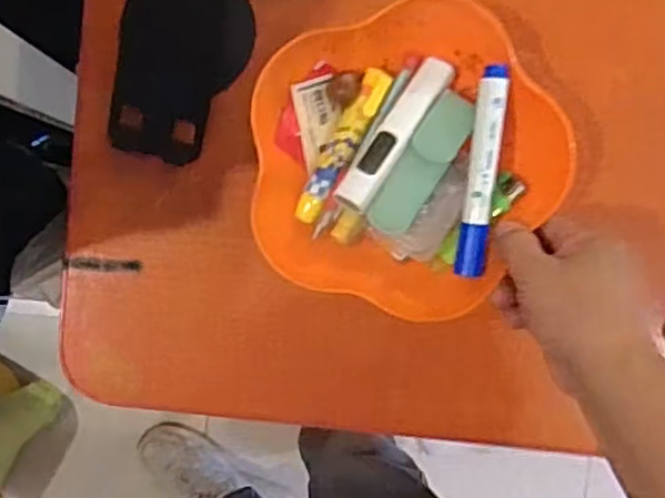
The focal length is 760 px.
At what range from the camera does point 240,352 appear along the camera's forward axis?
537mm

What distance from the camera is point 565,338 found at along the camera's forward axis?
42.4cm

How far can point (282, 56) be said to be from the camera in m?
0.467

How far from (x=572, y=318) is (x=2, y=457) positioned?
916 mm

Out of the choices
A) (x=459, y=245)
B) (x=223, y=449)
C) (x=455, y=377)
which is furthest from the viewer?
(x=223, y=449)

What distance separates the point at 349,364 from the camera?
1.787 feet

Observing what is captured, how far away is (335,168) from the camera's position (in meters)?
0.499

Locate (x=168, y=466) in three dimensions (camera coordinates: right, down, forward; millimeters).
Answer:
(-246, 327, 1110)

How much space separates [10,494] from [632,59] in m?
1.055

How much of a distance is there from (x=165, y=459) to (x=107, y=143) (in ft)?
2.372

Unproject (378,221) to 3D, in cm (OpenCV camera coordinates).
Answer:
(2.8, -1.8, 49.1)

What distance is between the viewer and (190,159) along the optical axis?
0.514 meters

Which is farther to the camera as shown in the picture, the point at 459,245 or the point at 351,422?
the point at 351,422

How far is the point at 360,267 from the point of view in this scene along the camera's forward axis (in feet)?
1.676

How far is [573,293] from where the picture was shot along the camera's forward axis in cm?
42.3

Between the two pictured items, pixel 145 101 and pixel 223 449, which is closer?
pixel 145 101

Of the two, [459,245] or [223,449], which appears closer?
[459,245]

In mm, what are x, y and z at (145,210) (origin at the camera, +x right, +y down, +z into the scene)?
(-130, -27, 519)

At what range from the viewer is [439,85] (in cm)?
49.4

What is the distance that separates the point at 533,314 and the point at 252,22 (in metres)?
0.267

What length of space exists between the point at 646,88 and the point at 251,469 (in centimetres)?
83.2

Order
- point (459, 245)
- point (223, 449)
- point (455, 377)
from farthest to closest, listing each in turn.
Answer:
point (223, 449)
point (455, 377)
point (459, 245)

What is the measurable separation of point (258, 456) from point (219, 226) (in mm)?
742
